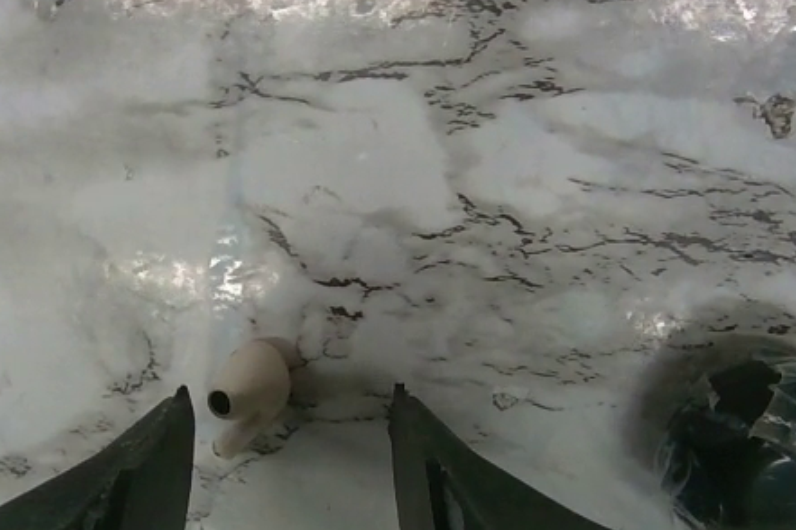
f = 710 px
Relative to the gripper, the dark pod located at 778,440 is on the right.
